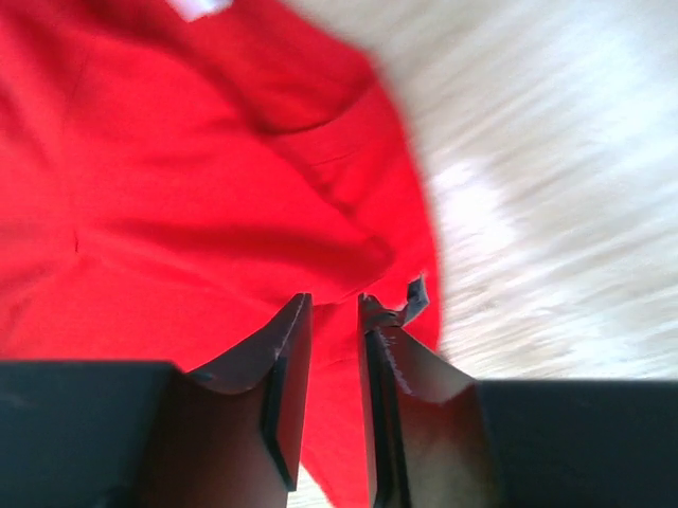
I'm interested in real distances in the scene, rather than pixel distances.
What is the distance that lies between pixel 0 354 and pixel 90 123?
356mm

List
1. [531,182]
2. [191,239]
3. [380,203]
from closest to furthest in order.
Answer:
1. [531,182]
2. [380,203]
3. [191,239]

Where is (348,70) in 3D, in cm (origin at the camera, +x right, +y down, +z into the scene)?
(0.4, -8.7, 19.6)

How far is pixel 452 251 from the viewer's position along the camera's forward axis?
23.4 cm

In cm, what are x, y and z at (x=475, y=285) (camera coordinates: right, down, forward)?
(7.9, 1.8, 24.2)

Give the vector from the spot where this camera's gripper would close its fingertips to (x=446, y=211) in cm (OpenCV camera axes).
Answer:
(6.0, -4.1, 7.3)

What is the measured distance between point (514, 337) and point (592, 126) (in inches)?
5.07

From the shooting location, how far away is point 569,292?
228mm

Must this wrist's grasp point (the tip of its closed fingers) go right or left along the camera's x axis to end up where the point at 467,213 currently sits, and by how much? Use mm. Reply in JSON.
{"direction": "right", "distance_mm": 70}

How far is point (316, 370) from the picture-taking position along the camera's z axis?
315mm

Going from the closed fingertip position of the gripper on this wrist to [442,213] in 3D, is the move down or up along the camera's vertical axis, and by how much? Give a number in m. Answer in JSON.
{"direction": "up", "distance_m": 0.040}

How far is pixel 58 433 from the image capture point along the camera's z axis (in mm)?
31

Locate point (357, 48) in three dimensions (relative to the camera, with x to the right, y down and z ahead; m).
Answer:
(0.008, -0.096, 0.193)

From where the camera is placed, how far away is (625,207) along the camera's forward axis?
19.7 cm

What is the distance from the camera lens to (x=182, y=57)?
0.701ft

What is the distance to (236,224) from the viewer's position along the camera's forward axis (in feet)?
0.867

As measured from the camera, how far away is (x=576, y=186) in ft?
0.650

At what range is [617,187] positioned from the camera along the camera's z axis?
0.634 ft

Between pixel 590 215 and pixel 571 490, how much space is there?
208mm

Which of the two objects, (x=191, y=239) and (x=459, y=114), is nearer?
(x=459, y=114)

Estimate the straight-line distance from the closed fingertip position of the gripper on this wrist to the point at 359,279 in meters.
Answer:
0.110

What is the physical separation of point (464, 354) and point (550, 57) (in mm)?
178

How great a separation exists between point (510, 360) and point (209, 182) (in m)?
0.219

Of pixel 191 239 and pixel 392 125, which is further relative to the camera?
pixel 191 239

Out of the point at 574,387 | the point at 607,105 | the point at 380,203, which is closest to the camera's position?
the point at 574,387

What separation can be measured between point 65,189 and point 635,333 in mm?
371

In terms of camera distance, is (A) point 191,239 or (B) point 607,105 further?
(A) point 191,239
